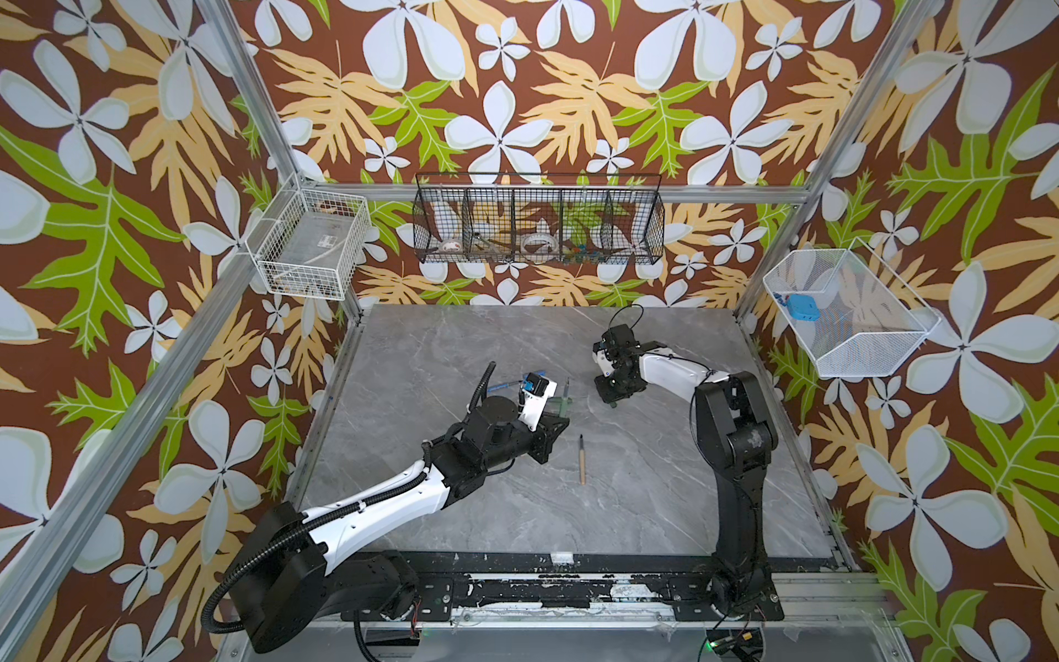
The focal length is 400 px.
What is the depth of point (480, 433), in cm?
58.6
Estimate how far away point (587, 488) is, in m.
0.89
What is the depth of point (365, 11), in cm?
70.2
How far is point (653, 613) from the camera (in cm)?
74.4
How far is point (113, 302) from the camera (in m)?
0.53
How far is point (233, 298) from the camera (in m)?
0.71
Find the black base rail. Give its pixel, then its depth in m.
(458, 587), 0.772 m
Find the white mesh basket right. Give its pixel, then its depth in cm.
(855, 316), 82.4 cm
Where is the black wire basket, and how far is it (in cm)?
(468, 217), 98.6 cm
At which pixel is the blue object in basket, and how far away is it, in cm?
(803, 307), 87.2 cm
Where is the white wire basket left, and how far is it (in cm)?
(310, 243), 87.4 cm
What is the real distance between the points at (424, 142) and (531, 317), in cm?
55.1
